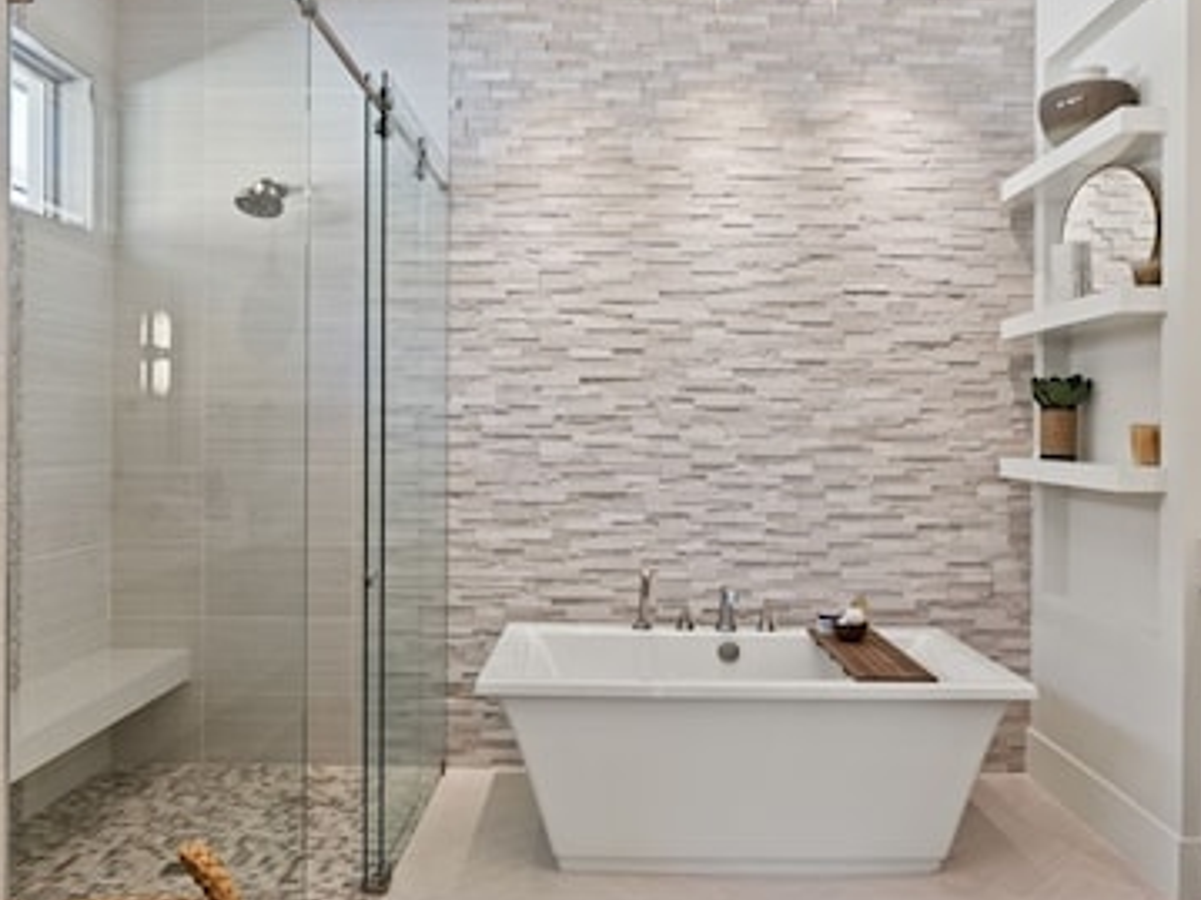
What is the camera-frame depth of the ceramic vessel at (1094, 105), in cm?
306.8
